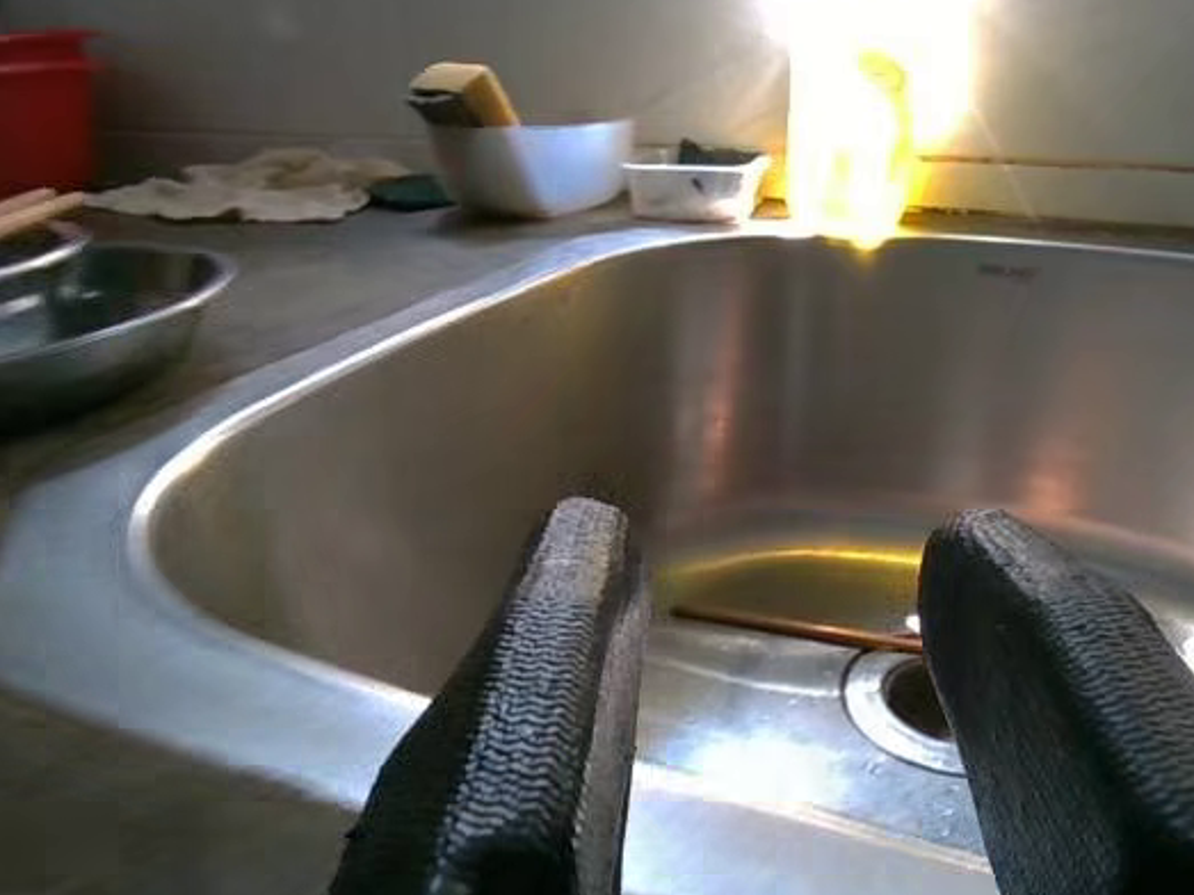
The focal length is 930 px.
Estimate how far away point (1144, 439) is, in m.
0.498
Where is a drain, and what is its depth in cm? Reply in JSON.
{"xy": [889, 690], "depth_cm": 46.5}
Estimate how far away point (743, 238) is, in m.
0.518
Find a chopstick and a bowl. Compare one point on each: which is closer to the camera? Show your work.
Chopstick: at (26, 211), depth: about 30.8 cm
Bowl: at (558, 170), depth: about 53.5 cm
Depths: 30.8 < 53.5
Closer to the camera: chopstick
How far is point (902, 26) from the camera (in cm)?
53.3
